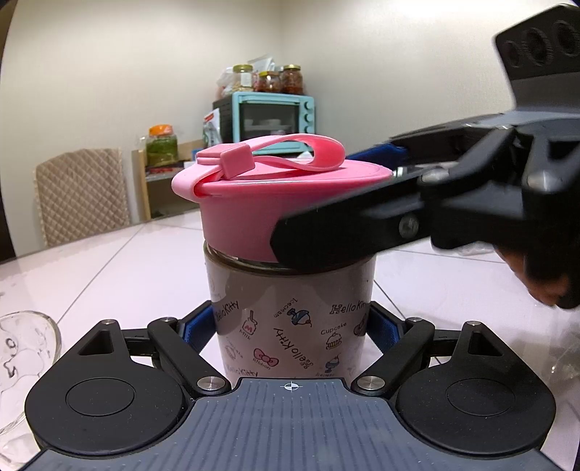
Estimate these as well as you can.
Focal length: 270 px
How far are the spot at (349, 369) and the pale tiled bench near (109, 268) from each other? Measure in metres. approx 0.345 m
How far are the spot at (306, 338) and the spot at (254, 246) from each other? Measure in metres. approx 0.040 m
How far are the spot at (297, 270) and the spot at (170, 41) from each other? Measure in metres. approx 1.429 m
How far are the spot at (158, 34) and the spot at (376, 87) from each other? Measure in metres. approx 1.056 m
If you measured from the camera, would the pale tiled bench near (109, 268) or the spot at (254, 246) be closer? The nearer one is the spot at (254, 246).
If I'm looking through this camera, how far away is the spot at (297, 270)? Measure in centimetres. It's roughly 8.6 cm from the lens.
